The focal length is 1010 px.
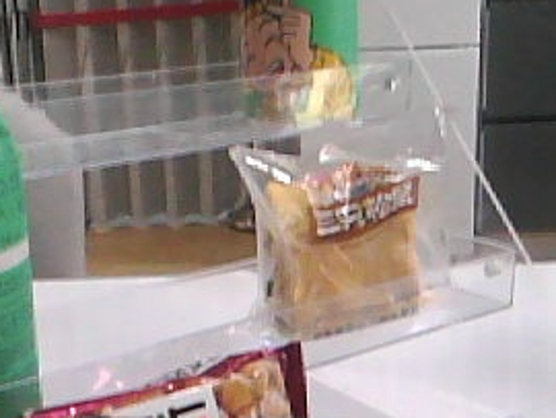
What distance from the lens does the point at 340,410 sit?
25.57 inches

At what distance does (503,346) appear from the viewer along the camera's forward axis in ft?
2.468

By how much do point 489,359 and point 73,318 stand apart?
341 millimetres

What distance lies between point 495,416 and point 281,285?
0.746ft

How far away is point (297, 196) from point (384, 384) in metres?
0.261

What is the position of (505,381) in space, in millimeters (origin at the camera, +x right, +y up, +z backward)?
(154, -117, -690)

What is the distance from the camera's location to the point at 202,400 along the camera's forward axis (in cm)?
38.0

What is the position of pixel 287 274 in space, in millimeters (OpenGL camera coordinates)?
(4, -31, -477)

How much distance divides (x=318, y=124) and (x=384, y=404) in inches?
8.29

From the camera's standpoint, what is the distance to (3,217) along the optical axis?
0.367m

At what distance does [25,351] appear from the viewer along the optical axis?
1.265ft

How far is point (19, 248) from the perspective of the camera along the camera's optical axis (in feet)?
1.243

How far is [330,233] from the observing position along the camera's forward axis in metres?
0.467

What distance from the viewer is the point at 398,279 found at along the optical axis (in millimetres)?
490

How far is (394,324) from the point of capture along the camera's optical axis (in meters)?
0.494

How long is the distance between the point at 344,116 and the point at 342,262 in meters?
0.114

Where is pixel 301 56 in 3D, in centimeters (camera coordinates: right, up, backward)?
(1.2, 8.1, -54.2)
